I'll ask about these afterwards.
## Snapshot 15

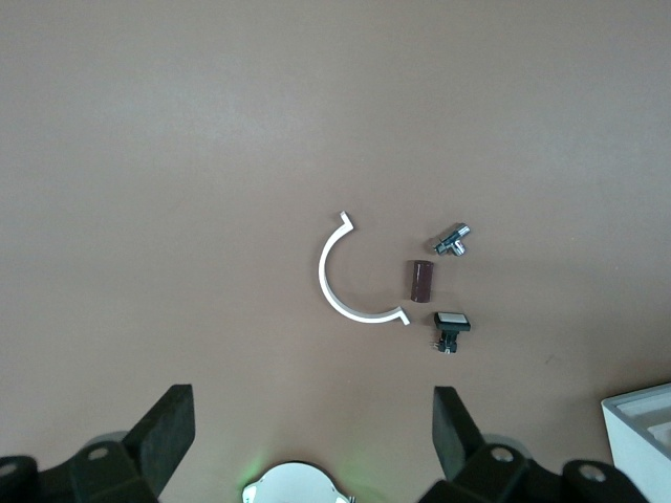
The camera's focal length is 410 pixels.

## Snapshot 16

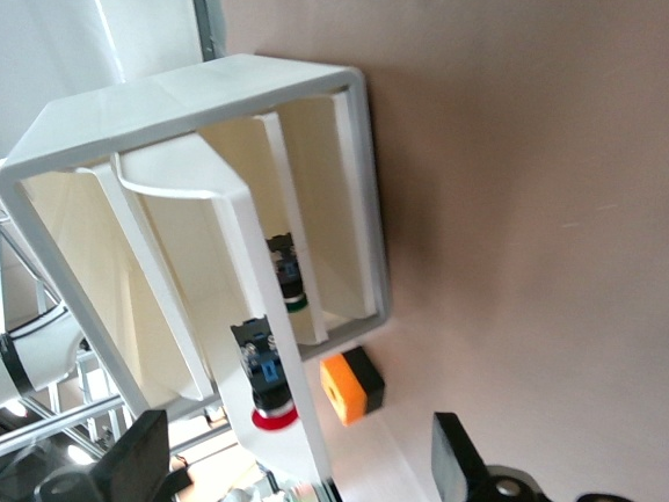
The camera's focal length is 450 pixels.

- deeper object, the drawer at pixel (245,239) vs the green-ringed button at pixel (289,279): The green-ringed button
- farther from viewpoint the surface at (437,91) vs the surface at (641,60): The surface at (437,91)
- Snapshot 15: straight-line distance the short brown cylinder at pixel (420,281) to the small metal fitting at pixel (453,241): 7.7 centimeters
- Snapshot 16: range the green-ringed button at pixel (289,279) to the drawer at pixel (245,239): 21.6 centimeters
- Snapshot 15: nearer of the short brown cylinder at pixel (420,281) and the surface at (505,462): The surface at (505,462)
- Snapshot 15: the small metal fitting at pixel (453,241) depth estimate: 60.6 centimeters
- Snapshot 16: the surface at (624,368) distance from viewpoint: 24.1 centimeters
